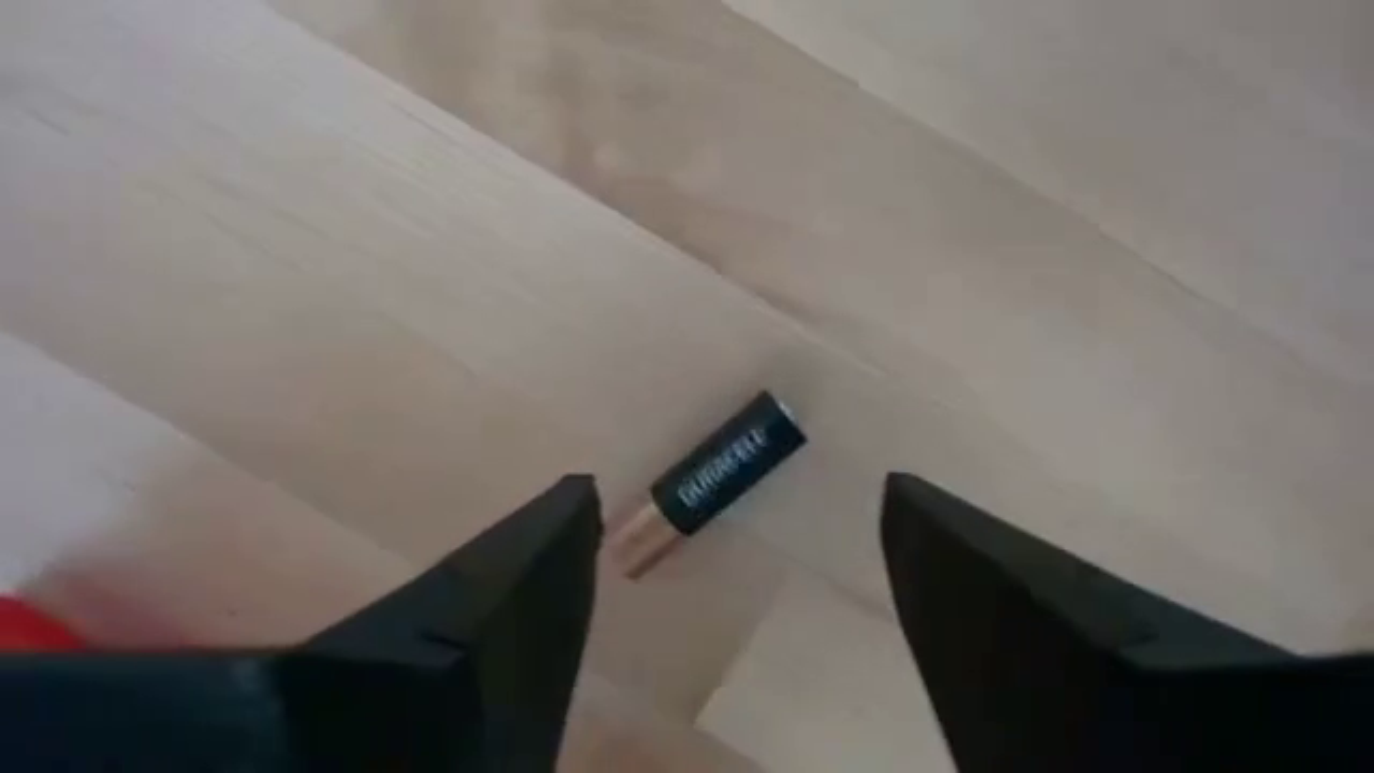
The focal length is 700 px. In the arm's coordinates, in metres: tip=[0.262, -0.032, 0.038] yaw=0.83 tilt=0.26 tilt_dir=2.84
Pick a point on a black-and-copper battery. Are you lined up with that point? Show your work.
Black-and-copper battery: pixel (756, 439)
Spot straight below the gripper: (754, 452)
Error right in the picture ≈ 0.000 m
Error up in the picture ≈ 0.003 m
Picture right, in the arm's axes = (cos(yaw), sin(yaw)) = (cos(0.83), sin(0.83)) = (0.675, 0.738)
Picture up, in the arm's axes = (-sin(yaw), cos(yaw)) = (-0.738, 0.675)
Move = error right · picture right + error up · picture up = 0.000 · (0.675, 0.738) + 0.003 · (-0.738, 0.675) = (-0.002, 0.002) m
Target = tip + move = (0.262, -0.032) + (-0.002, 0.002) = (0.260, -0.030) m
Length of the move = √((-0.002)² + 0.002²) = 0.003 m
Lined up (within 0.02 m)? 0.003 < 0.02, so yes
